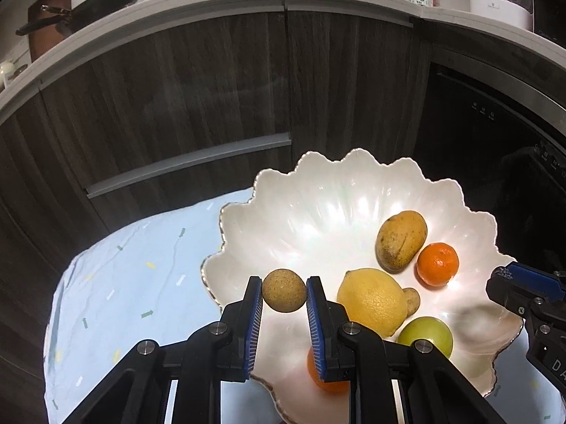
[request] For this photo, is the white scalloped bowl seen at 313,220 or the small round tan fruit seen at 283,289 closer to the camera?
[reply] small round tan fruit
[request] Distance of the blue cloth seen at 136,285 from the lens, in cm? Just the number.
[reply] 23.0
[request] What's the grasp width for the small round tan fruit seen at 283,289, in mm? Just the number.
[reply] 20
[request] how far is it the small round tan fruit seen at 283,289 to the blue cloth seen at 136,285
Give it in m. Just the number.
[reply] 0.213
